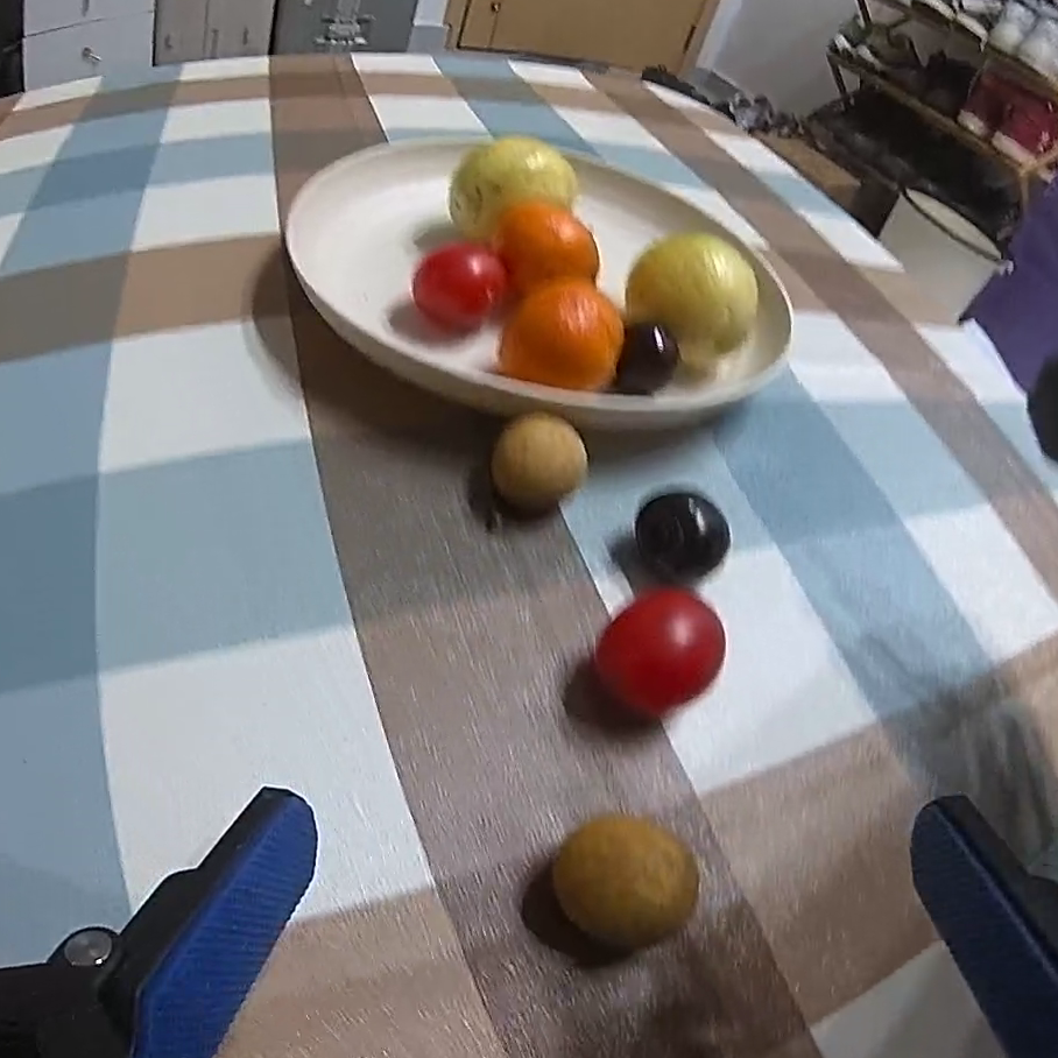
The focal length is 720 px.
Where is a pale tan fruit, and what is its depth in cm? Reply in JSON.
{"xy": [537, 457], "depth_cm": 20.9}
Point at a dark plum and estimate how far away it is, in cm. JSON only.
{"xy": [683, 533], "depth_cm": 21.3}
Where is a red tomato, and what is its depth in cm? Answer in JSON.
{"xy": [660, 649], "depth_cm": 17.8}
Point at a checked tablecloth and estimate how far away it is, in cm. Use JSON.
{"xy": [51, 559], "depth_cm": 16.2}
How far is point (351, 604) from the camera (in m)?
0.19
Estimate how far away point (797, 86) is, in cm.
198.2
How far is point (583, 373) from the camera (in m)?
0.22
